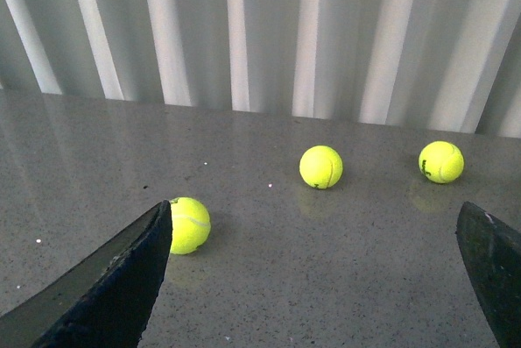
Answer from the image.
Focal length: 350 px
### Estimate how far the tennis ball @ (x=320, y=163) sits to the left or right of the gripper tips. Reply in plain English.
The horizontal offset in the image from the tool tip to the tennis ball @ (x=320, y=163) is 2.0 in right.

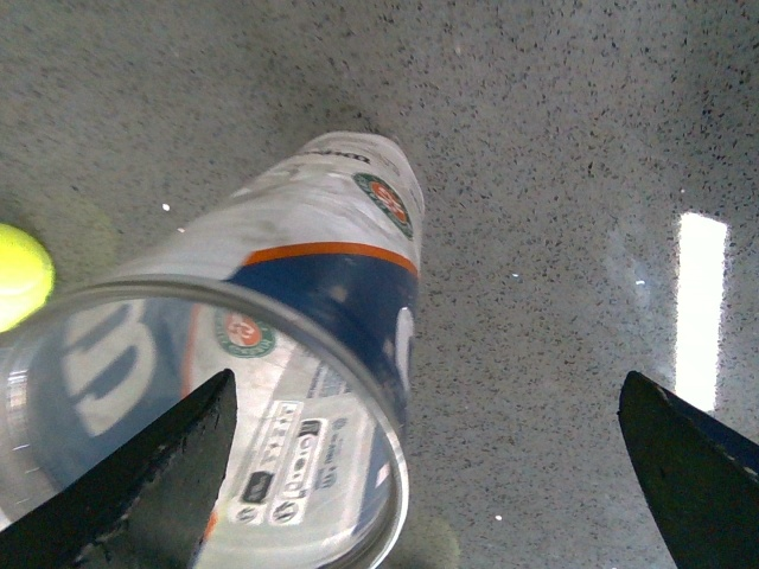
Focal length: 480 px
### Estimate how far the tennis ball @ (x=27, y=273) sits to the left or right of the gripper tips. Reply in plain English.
The horizontal offset in the image from the tool tip to the tennis ball @ (x=27, y=273) is 8.4 in left.

